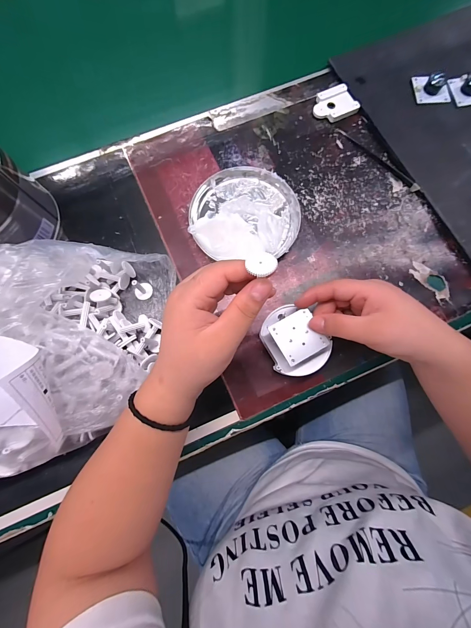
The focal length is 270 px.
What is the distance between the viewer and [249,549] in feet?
0.77

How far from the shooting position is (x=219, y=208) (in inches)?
12.98

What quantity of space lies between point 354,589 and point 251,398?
156 millimetres

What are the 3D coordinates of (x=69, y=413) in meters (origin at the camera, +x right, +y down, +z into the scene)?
(-0.153, 0.091, 0.246)

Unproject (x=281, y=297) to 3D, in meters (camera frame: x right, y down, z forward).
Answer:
(0.052, -0.019, 0.306)

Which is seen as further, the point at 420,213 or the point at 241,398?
the point at 420,213

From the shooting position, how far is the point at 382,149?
0.34 metres

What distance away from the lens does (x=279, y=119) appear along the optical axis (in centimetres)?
35.7

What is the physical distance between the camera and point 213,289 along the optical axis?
182 millimetres

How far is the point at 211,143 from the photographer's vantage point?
13.81 inches

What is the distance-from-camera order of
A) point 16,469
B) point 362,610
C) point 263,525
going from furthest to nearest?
point 263,525 > point 16,469 > point 362,610

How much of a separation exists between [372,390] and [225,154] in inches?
17.76

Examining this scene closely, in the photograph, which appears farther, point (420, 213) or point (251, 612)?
point (420, 213)

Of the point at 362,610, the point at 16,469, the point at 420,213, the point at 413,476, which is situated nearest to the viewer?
the point at 362,610

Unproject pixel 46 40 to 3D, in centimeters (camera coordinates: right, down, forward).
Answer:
(-34.9, -50.4, 49.3)

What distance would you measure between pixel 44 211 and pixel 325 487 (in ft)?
1.47

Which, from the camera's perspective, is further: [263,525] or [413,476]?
[413,476]

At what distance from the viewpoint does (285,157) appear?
0.34 metres

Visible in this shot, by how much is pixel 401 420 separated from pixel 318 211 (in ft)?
1.29

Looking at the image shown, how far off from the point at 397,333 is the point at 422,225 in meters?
0.19

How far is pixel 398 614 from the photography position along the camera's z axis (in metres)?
0.17

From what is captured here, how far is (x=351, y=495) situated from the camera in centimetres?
26.5

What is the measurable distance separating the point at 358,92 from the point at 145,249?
0.35 meters
